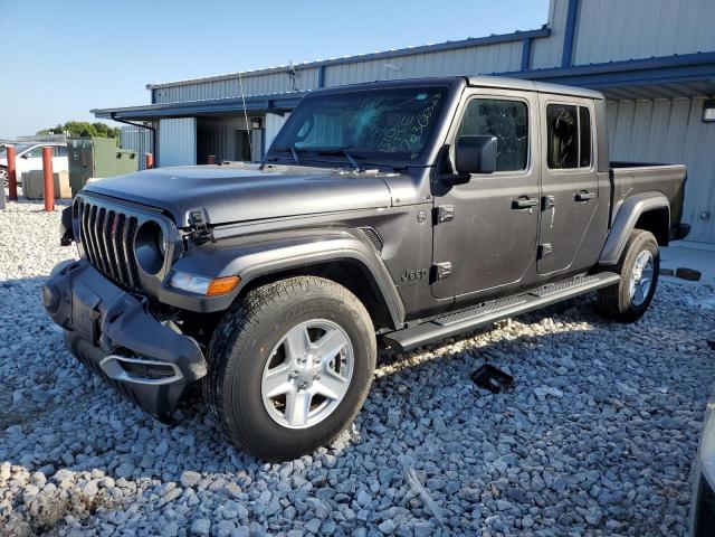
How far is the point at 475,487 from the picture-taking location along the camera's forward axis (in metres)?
2.76

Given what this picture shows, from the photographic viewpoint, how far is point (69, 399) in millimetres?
3502

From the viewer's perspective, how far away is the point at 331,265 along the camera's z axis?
121 inches

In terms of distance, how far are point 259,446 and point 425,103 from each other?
7.36 ft

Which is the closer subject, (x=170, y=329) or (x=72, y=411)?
(x=170, y=329)

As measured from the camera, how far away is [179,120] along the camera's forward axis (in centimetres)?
2192

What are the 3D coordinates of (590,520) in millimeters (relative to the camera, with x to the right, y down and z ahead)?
(1052, 1138, 2535)

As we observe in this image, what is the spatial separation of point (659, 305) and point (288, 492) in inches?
194

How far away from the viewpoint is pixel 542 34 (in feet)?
39.2

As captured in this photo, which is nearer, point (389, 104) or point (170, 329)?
point (170, 329)

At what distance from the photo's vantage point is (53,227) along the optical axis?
384 inches

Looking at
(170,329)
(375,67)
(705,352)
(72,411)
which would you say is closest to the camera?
(170,329)

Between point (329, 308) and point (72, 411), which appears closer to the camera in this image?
point (329, 308)

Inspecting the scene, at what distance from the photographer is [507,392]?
3803mm

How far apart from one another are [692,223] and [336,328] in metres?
9.35

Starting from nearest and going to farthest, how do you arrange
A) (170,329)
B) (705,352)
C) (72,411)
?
(170,329)
(72,411)
(705,352)

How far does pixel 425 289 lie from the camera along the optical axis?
11.1ft

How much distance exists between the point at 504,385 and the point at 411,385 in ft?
2.11

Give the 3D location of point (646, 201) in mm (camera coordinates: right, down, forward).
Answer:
(2585, -595, 5023)

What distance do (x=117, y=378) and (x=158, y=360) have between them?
9.3 inches

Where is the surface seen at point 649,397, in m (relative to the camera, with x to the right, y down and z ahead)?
(1.97, 0.87, 3.79)

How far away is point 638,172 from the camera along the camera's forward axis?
4.98 m

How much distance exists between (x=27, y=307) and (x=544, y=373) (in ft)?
15.0
